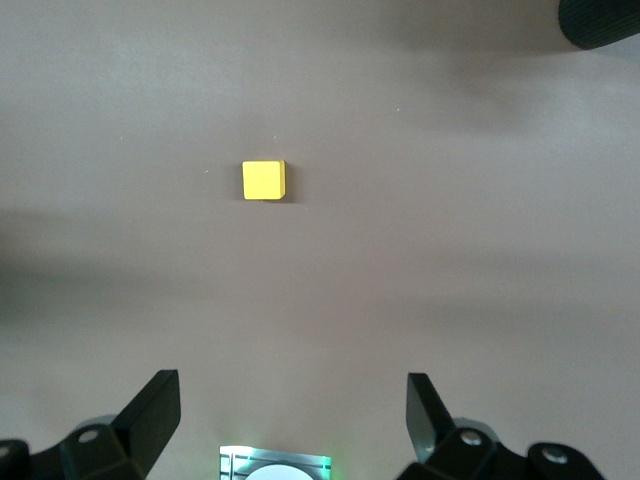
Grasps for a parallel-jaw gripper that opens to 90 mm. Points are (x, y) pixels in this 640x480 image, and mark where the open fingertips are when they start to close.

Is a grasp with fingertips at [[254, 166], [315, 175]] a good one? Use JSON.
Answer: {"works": false, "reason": "finger_hits_object"}

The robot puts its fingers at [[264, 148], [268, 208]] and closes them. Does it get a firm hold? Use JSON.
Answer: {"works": true}

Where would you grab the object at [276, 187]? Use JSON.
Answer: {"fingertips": [[242, 179], [292, 178]]}

